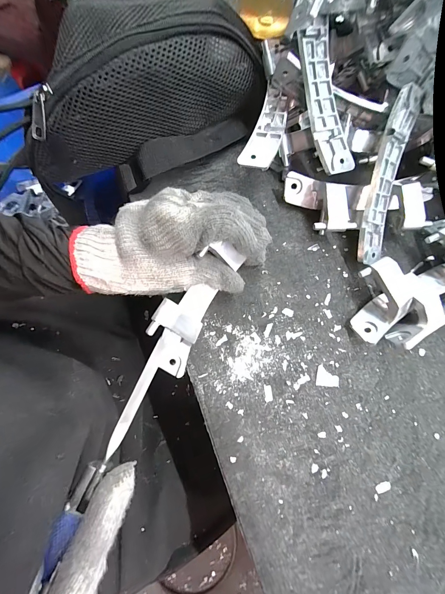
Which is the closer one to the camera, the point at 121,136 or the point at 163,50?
the point at 163,50

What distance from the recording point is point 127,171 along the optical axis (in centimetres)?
30.3

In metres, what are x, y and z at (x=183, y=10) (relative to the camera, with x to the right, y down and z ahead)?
(-0.032, -0.234, 0.224)

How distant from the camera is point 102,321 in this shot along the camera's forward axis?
1.260ft

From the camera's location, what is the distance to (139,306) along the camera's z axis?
1.311 feet

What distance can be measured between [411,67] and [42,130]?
317 millimetres

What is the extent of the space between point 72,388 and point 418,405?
32.3 centimetres

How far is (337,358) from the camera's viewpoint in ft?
0.844

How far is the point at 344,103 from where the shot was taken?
258 mm

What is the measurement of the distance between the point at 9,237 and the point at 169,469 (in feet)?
1.083

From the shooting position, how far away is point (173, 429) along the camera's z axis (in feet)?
1.338

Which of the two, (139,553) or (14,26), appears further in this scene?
(14,26)

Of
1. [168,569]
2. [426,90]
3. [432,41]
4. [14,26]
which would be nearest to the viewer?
[432,41]

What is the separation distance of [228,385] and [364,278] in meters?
0.171

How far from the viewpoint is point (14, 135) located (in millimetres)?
246

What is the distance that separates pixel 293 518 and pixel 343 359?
0.140 m

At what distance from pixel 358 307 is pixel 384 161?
0.435 feet

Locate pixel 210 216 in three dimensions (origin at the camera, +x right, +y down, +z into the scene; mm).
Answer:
(-9, -59, 201)

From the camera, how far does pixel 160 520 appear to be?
0.342 metres

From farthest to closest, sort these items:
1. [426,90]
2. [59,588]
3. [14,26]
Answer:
[14,26]
[426,90]
[59,588]

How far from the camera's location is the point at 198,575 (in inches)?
33.72

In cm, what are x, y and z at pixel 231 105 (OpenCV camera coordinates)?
(1.0, -20.4, 29.2)

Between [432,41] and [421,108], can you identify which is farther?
[421,108]
